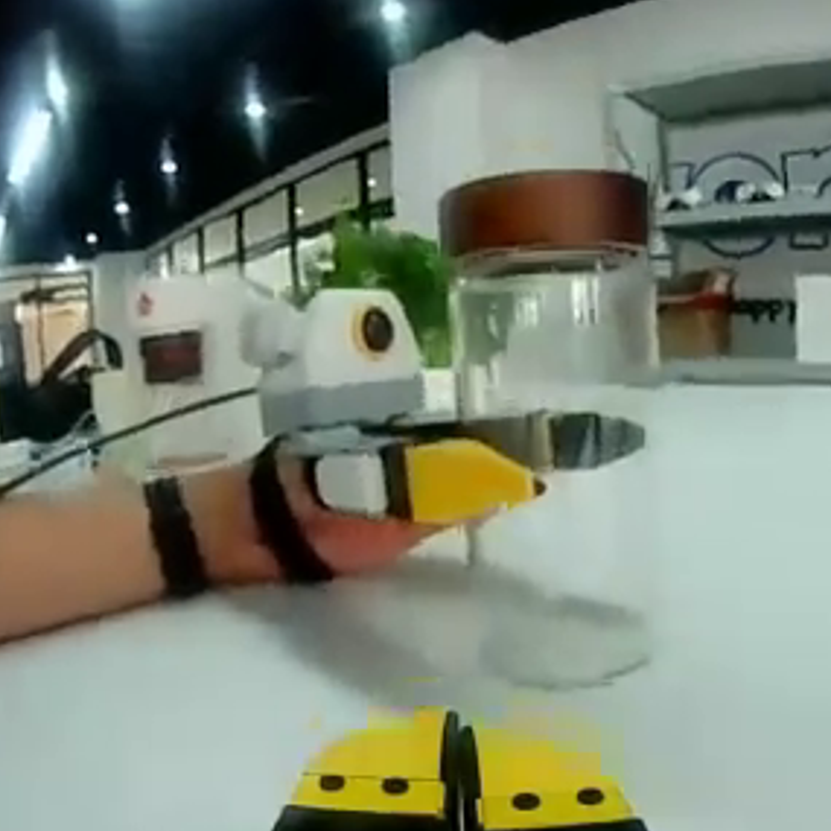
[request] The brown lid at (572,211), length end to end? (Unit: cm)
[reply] 7.1
